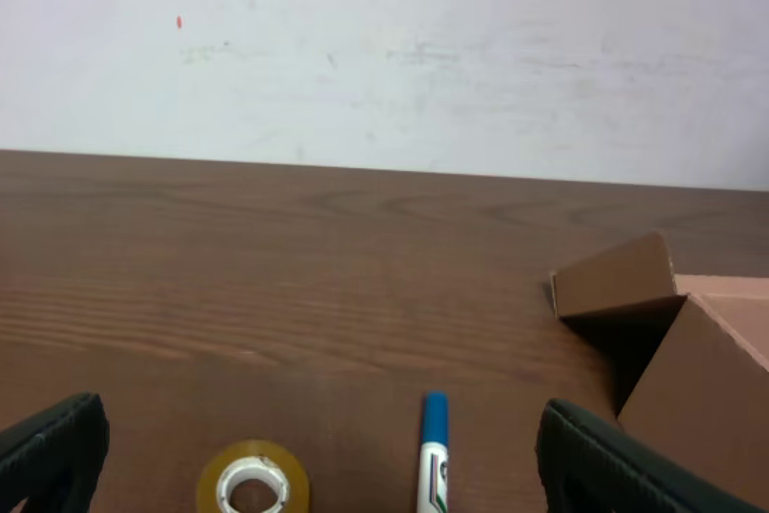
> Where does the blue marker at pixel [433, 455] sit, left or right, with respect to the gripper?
Right.
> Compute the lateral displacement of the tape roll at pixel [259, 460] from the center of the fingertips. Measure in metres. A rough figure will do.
0.03 m to the left.
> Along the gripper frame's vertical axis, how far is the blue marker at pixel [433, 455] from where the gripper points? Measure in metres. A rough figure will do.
0.13 m down.
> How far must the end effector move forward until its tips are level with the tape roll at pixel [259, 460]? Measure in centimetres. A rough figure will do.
10 cm.
